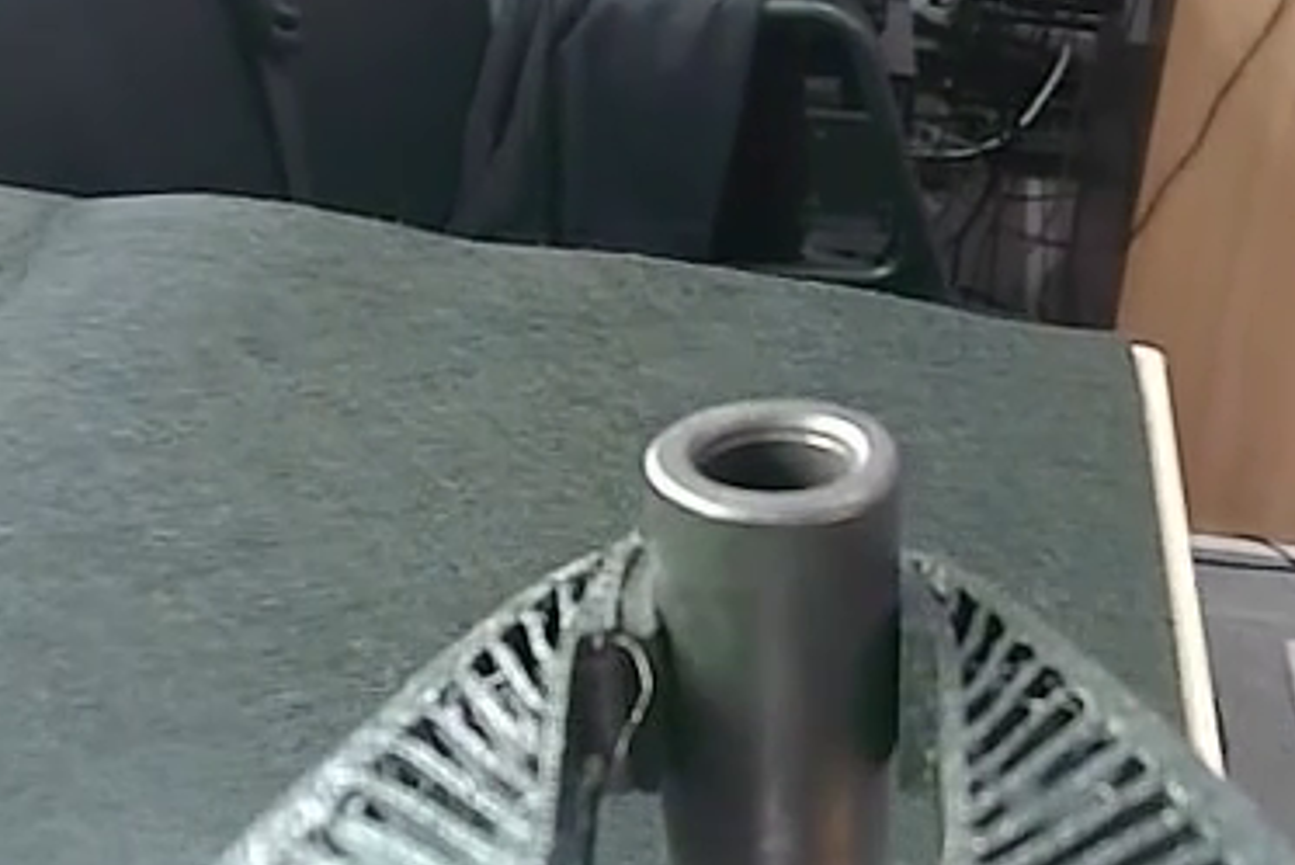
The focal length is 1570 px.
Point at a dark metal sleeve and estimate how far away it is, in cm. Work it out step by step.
Position in the image: (769, 637)
Edge pixels: (664, 658), (897, 658)
Size in pixels = 897 - 664 = 233 px
Real size ≈ 1.8 cm
Distance = focal length · real size / size in pixels = 1570 · 1.8 / 233 = 12.1 cm
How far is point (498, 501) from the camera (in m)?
0.346
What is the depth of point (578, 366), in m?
0.389
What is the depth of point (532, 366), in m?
0.387
